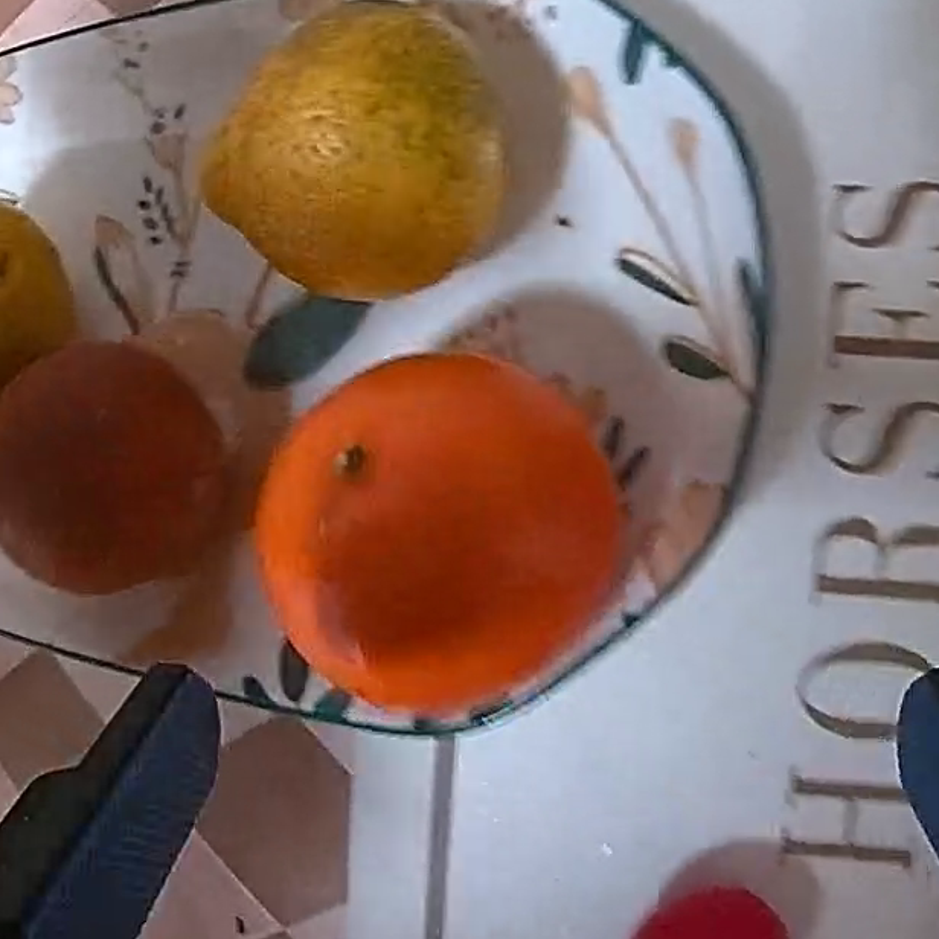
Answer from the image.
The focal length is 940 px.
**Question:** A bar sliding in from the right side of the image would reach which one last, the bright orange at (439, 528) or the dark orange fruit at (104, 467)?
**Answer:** the dark orange fruit

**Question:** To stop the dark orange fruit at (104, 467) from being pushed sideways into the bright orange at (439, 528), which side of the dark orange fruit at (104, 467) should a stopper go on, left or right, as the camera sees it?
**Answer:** right

